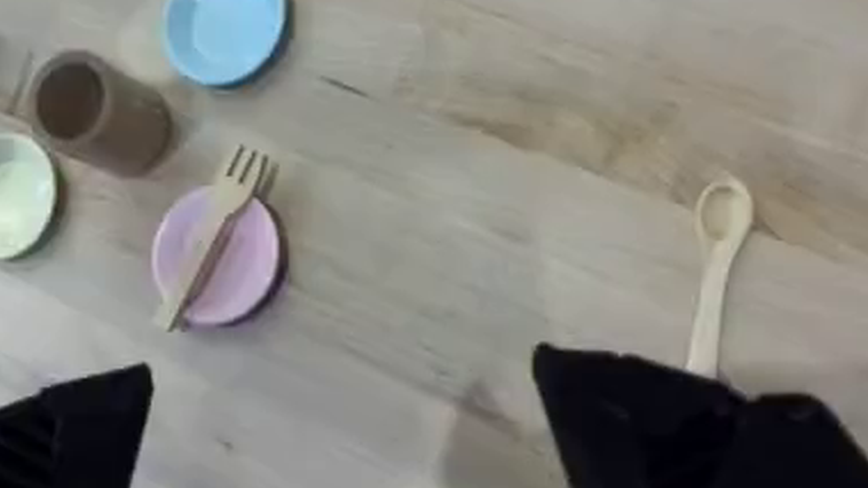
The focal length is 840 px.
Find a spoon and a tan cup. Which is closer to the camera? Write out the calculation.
Spoon: pixel (724, 202), depth ~ 39.7 cm
Tan cup: pixel (99, 113), depth ~ 48.1 cm
Comparison: 39.7 < 48.1
Answer: spoon
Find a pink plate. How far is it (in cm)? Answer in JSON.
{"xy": [241, 282], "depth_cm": 46.7}
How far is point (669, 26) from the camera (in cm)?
41.4
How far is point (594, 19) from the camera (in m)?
0.427
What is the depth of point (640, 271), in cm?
40.8
